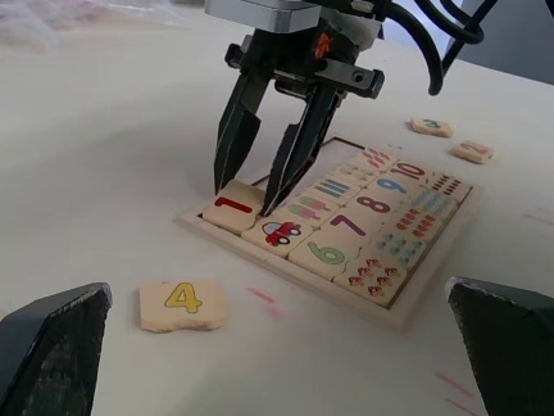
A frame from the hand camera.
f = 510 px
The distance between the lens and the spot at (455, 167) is 42.0 centimeters.
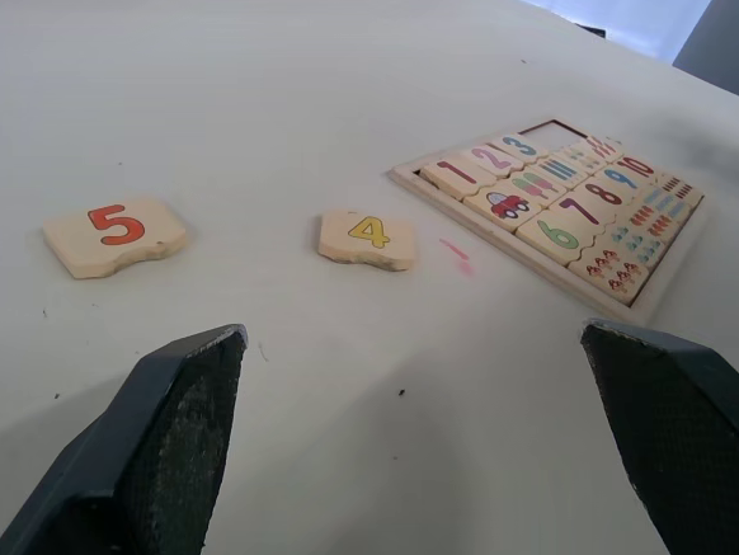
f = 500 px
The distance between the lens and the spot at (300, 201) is 19.7 centimeters.
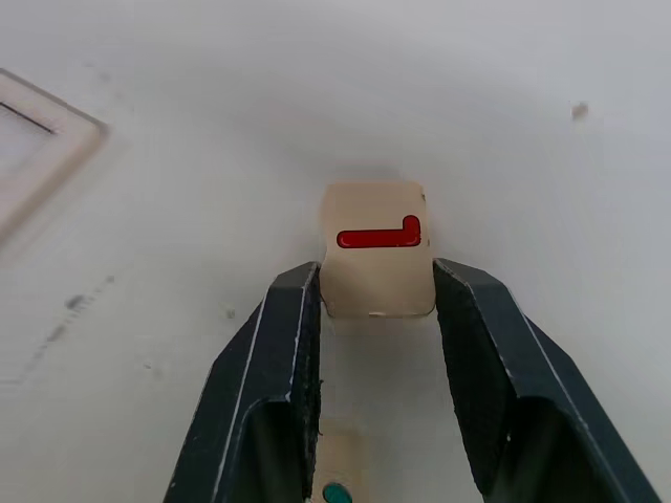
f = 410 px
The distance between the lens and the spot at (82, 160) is 11.7 centimeters.
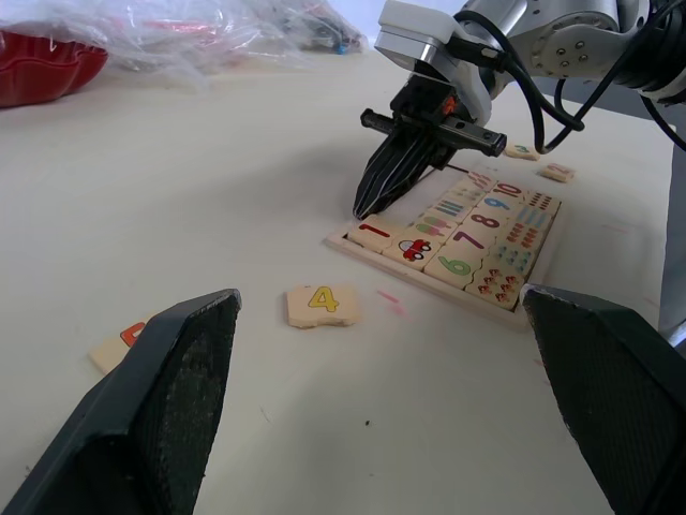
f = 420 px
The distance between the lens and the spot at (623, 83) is 30.4 centimeters.
